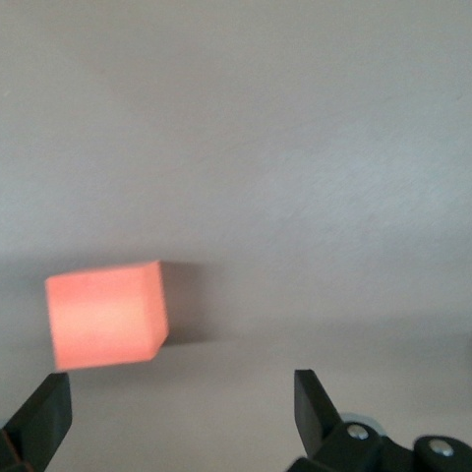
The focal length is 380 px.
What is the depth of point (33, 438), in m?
0.118
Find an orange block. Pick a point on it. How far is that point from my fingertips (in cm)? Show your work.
Where the fingertips would meet: at (183, 376), depth ≈ 16.4 cm
Orange block: at (106, 312), depth ≈ 23.6 cm
Ahead = object depth − fingertip depth = 23.6 − 16.4 = 7.2 cm
Right of the fingertips ≈ -5.3 cm
Down from the fingertips ≈ -1.3 cm
Distance = √(ahead² + right² + down²) = √(7.2² + (-5.3)² + (-1.3)²) = 9.0 cm
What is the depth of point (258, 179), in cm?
28.8
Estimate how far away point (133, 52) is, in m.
0.290
